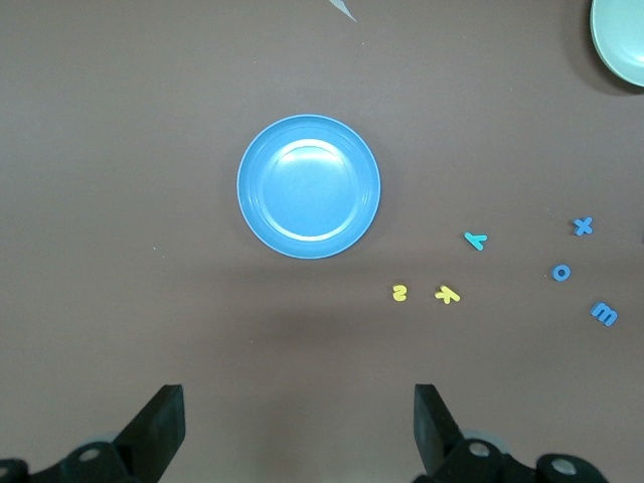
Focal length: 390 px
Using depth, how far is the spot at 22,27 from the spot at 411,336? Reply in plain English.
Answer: The distance of the spot at 22,27 from the spot at 411,336 is about 70.0cm.
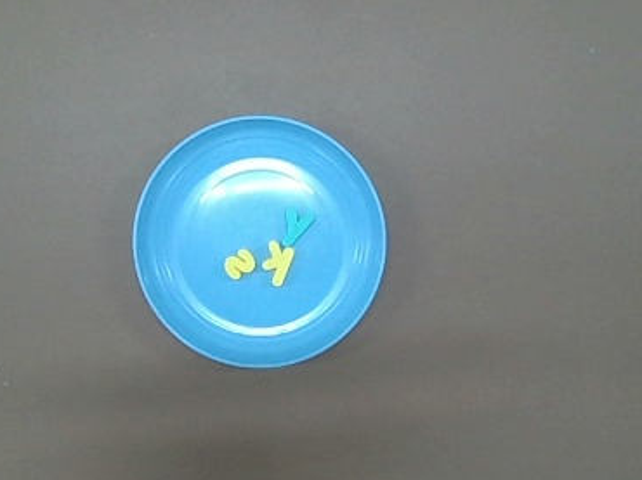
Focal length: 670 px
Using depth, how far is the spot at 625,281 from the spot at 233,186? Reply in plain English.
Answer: The distance of the spot at 625,281 from the spot at 233,186 is about 33.4cm.
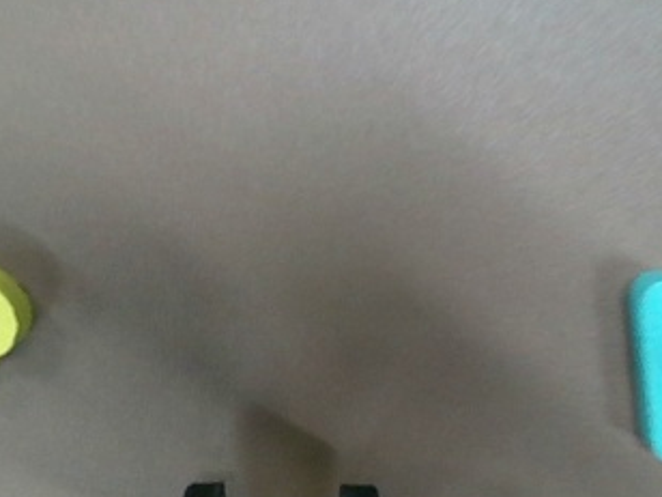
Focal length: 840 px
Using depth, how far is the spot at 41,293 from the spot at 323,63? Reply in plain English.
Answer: The distance of the spot at 41,293 from the spot at 323,63 is about 6.9cm.
